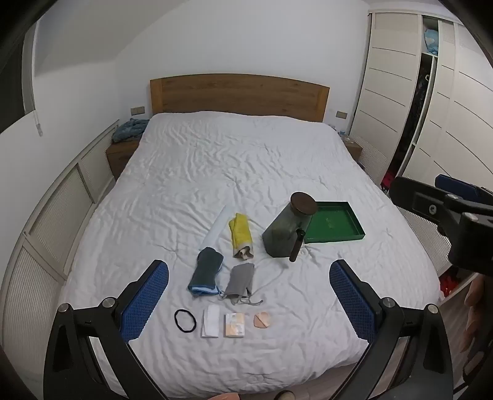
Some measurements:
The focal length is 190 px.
[request] Would the green tray located at x=334, y=222 appear on the right or left if this photo were shown unmirrored?
[reply] right
[request] Would the green tray located at x=334, y=222 be cut away before the middle if you cropped the photo bit by bit from its right side?
[reply] yes
